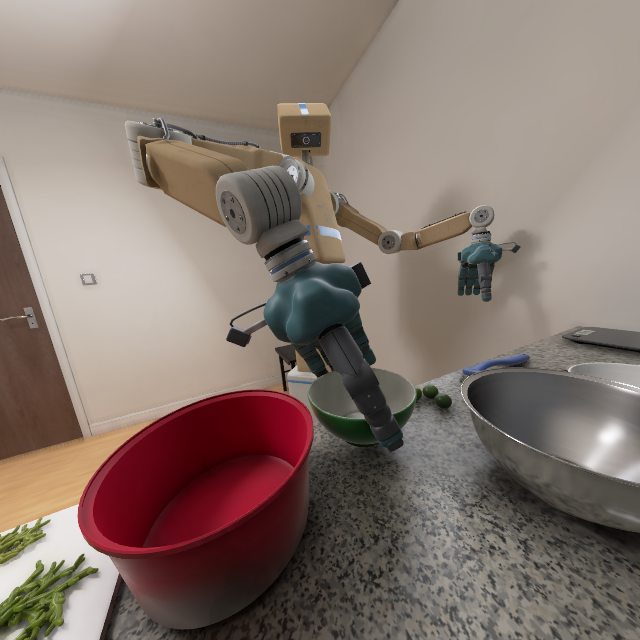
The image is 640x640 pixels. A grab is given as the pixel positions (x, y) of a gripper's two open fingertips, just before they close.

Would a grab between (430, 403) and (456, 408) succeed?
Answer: Yes

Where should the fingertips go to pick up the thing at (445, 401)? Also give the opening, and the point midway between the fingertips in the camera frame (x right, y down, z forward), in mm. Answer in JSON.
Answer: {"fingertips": [[427, 403], [458, 408]], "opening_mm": 49, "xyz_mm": [217, 151, 409]}

